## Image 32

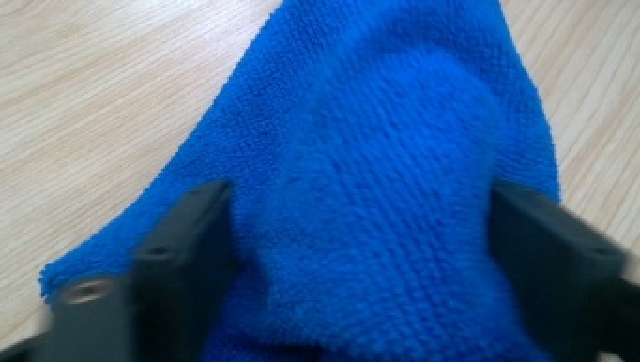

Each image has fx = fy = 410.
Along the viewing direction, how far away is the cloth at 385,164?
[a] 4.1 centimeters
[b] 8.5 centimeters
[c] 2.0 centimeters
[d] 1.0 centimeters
b

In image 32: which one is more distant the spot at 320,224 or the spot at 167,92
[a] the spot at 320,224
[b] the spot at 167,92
b

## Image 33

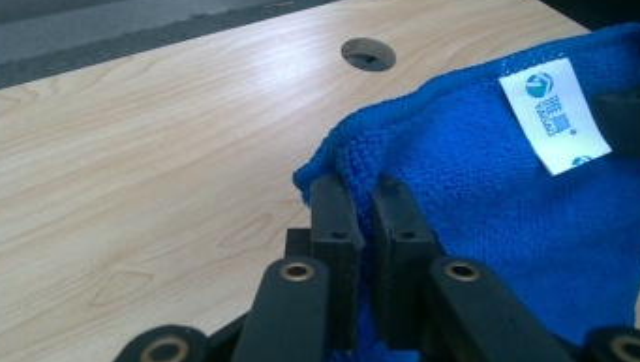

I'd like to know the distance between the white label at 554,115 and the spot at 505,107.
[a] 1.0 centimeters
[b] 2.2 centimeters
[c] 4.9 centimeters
b

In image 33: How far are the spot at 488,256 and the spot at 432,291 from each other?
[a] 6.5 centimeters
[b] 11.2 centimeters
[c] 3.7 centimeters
a

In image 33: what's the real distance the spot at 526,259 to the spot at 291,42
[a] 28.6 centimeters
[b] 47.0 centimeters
a

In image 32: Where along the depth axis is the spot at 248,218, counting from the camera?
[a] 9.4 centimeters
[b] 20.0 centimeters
a

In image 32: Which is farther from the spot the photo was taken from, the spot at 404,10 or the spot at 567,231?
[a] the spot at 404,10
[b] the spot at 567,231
a

